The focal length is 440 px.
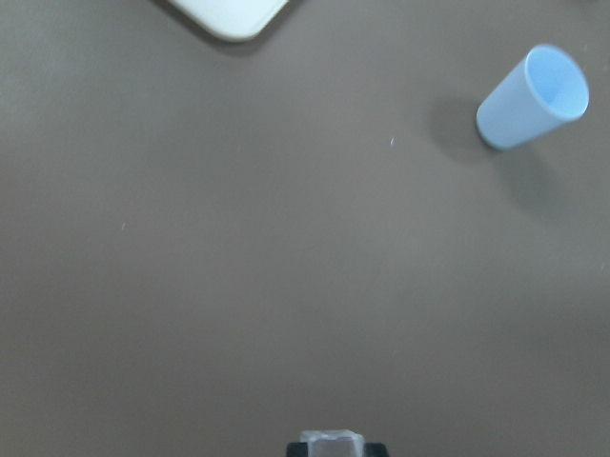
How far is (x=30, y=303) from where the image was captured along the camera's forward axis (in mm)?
295

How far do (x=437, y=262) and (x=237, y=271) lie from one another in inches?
7.38

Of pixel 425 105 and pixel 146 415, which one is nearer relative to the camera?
pixel 146 415

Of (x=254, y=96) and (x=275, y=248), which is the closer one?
(x=275, y=248)

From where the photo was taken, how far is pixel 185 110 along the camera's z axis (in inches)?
14.67

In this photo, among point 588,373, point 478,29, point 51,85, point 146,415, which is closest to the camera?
point 146,415

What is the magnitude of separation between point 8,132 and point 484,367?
43.1 centimetres

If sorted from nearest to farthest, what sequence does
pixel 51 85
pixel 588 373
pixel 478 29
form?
pixel 51 85, pixel 588 373, pixel 478 29

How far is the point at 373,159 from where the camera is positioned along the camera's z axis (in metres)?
0.42

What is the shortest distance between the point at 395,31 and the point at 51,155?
362 mm

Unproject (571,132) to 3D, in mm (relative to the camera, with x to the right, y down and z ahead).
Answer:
(320, -118, 532)

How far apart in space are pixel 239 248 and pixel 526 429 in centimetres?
30.1

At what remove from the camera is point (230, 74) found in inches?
15.65

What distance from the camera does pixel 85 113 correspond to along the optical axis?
13.55 inches

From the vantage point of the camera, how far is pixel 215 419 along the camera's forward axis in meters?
0.31

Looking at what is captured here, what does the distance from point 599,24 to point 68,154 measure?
70.2 centimetres

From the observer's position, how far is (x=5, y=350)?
11.12 inches

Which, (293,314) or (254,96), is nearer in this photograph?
(293,314)

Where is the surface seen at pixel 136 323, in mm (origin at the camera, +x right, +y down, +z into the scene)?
(-119, 65, 313)

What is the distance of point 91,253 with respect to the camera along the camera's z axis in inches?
12.46

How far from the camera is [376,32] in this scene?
472 mm

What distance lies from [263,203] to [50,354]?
0.614ft

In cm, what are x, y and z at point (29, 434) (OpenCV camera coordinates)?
(-17.2, 12.7, 27.4)
